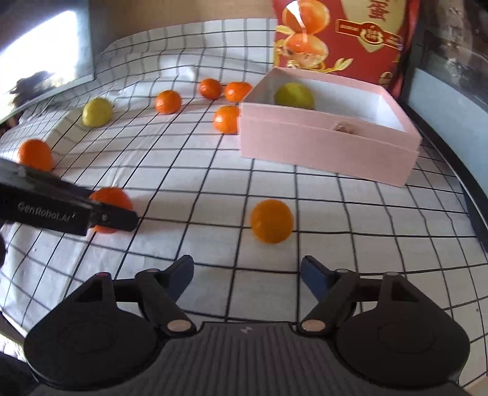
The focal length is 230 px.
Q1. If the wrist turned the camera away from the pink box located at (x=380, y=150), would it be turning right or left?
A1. left

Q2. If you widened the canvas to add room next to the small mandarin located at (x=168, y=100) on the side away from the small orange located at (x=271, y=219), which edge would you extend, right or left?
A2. left

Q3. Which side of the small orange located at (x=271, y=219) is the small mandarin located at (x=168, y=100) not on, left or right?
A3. right

